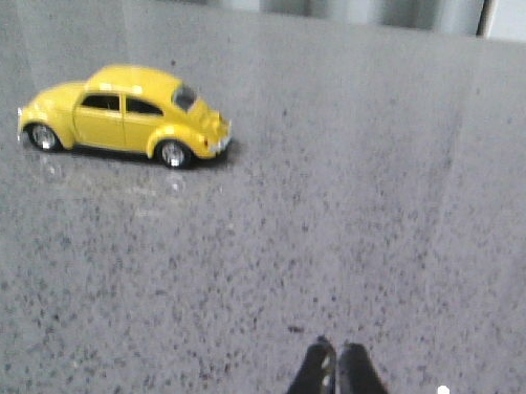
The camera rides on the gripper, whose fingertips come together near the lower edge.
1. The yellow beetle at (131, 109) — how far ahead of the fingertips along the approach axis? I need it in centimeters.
Estimated 18 cm.
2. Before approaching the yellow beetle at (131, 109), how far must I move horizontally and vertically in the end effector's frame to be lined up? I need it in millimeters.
It's 104 mm left and 41 mm up in the gripper's frame.
